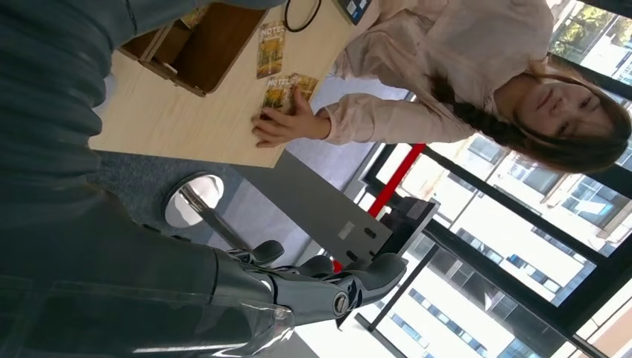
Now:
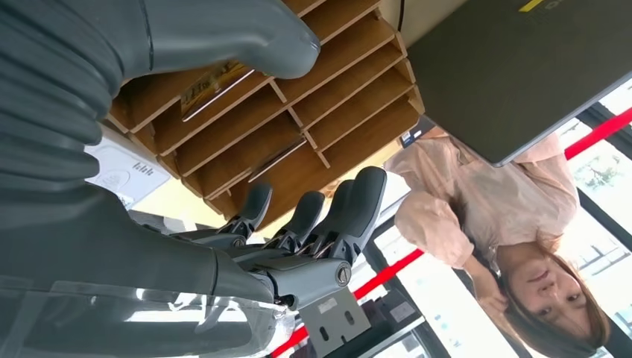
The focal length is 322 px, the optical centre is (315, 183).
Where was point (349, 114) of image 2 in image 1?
out of view
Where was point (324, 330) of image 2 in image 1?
[351, 253]
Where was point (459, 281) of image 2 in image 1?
[467, 183]
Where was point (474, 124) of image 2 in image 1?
out of view
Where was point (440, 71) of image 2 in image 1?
out of view
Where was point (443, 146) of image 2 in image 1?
[401, 22]
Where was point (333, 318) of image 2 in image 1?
[355, 239]
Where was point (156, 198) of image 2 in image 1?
[115, 127]
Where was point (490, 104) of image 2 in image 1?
out of view
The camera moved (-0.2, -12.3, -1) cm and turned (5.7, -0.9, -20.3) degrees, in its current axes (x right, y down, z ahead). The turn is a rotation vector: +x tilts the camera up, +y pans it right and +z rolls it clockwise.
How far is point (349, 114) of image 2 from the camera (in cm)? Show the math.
Match in image 1: out of view, so can't triangulate
Depth ≈ 27.9 cm
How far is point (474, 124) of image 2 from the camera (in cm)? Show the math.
Match in image 1: out of view, so can't triangulate
Depth ≈ 25.3 cm
